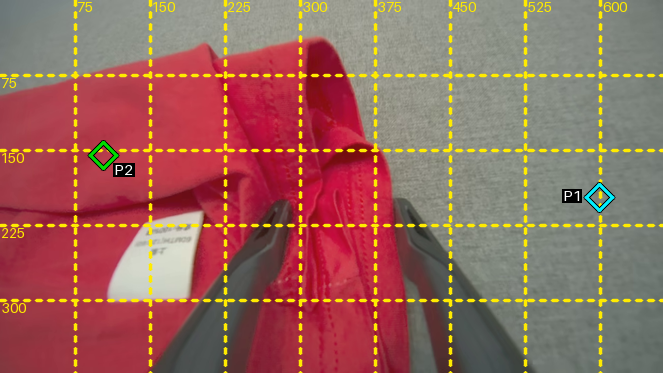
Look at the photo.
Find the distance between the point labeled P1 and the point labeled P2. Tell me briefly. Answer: roughly 19.3cm
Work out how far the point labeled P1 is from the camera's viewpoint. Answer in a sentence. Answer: I'd say 8.9cm.
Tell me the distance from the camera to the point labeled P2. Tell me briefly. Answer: Roughly 10.3cm.
